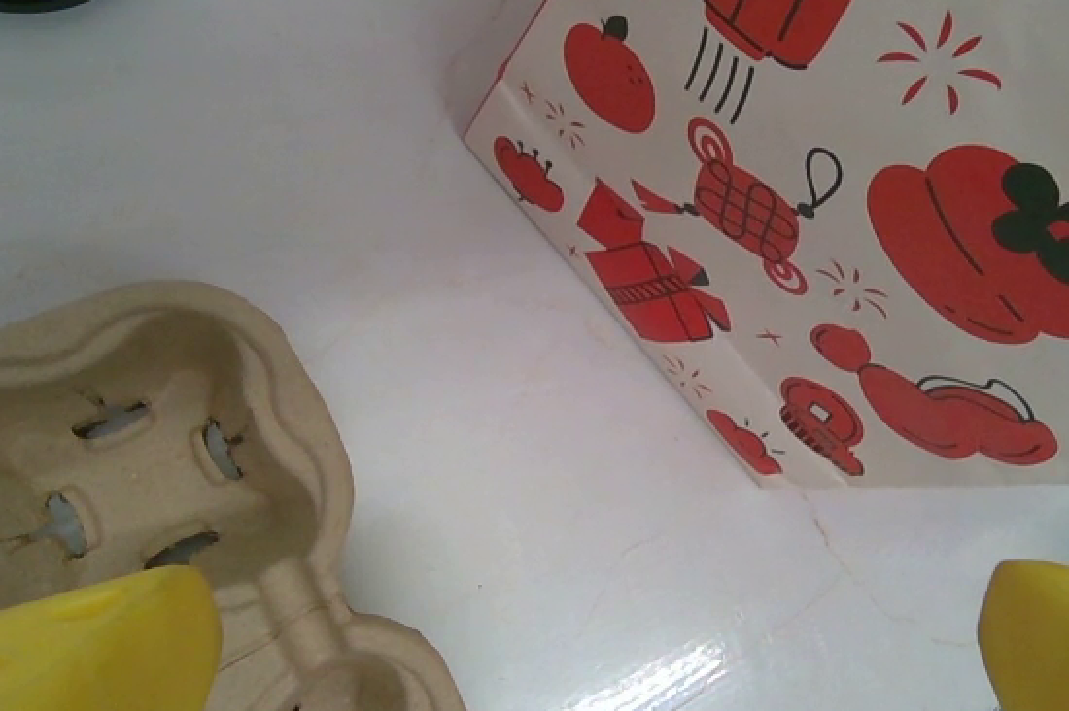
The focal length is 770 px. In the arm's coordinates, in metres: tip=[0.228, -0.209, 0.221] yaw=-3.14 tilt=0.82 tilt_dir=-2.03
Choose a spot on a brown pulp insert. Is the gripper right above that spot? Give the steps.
Brown pulp insert: pixel (148, 426)
Where the gripper would land: (350, 556)
Gap right in the picture ≈ -0.068 m
Gap up in the picture ≈ 0.041 m
Picture right, in the arm's axes = (cos(yaw), sin(yaw)) = (cos(-3.14), sin(-3.14)) = (-1.000, -0.002)
Picture up, in the arm's axes = (-sin(yaw), cos(yaw)) = (0.002, -1.000)
Move = gap right × picture right + gap up × picture up = -0.068 × (-1.000, -0.002) + 0.041 × (0.002, -1.000) = (0.068, -0.041) m
Target = tip + move = (0.228, -0.209) + (0.068, -0.041) = (0.296, -0.250) m
Distance to move = √(0.068² + (-0.041)²) = 0.079 m
Lined up (within 0.02 m)? 0.079 ≥ 0.02, so no
